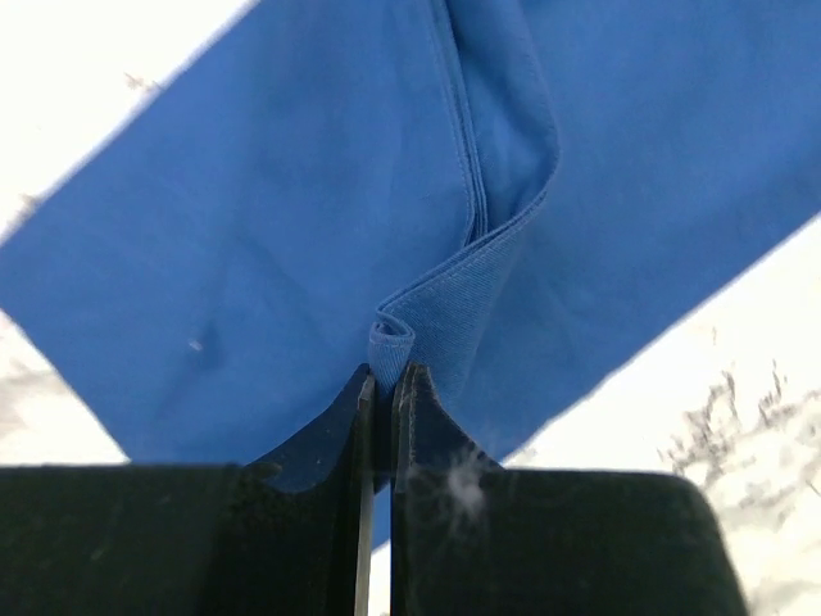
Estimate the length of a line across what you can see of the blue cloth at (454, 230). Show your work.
Real size: about 40.6 cm
Edge pixels: (22, 230), (793, 230)
Apparent size = 793 - 22 = 771 px
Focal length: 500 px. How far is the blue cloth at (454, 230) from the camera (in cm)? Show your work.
Distance from the camera = focal length * real size / apparent size = 500 * 40.6 / 771 = 26.3 cm
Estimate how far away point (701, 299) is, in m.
0.251
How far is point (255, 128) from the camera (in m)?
0.261
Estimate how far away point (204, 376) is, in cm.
27.5
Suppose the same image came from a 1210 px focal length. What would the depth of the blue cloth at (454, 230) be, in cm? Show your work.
Distance from the camera = focal length * real size / apparent size = 1210 * 40.6 / 771 = 63.7 cm
